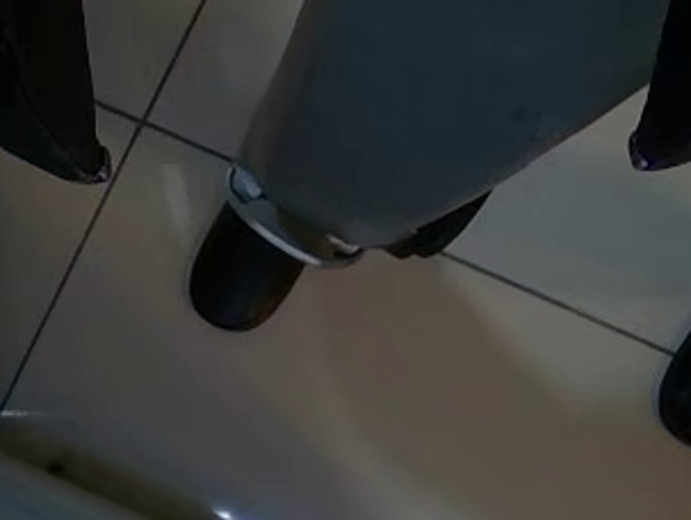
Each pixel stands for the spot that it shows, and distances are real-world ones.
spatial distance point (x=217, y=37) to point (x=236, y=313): 20 cm.
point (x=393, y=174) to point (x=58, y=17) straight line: 13 cm.
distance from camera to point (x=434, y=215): 24 cm.
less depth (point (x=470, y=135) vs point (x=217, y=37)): Point (x=470, y=135).
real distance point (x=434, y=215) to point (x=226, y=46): 45 cm.
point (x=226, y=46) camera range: 65 cm.
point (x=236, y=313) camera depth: 61 cm.
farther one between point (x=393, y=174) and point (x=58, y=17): Point (x=393, y=174).
